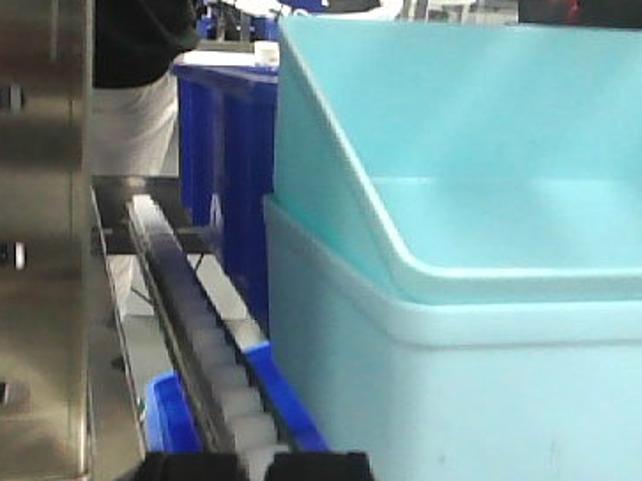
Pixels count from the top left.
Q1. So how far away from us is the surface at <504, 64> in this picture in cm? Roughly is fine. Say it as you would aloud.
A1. Fifty-three centimetres

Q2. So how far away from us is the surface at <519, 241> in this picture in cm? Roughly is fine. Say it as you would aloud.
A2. Fifty centimetres

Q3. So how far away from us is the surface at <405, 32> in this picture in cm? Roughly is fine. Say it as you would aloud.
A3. Fifty centimetres

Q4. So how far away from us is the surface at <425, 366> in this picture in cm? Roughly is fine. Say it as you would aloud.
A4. Thirty-two centimetres

